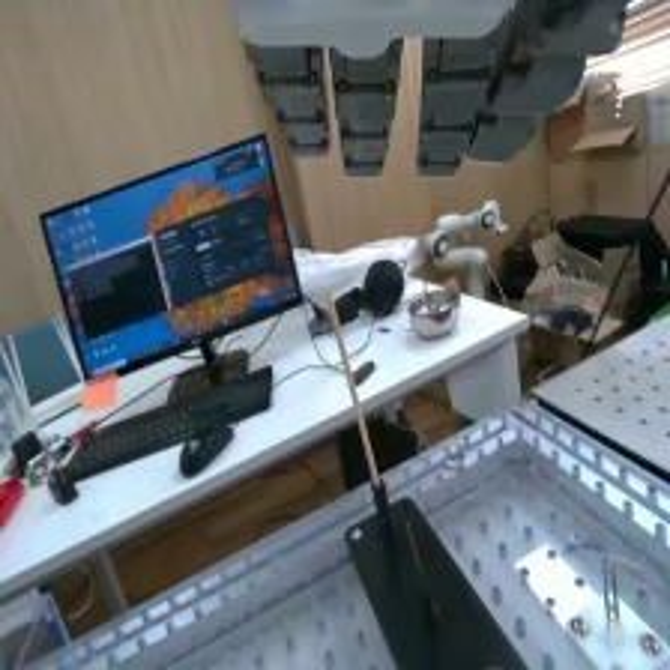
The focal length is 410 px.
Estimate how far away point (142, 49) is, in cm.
237.8
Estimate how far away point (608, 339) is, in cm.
191.6
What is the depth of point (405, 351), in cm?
84.7
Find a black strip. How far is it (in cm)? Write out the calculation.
Position in the image: (435, 599)
Opposite edges: (383, 634), (464, 578)
Apparent size = √((464 − 383)² + (634 − 578)²) = 98 px
Real size ≈ 6.7 cm
Depth = focal length × real size ÷ apparent size = 410 × 6.7 ÷ 98 = 28.0 cm
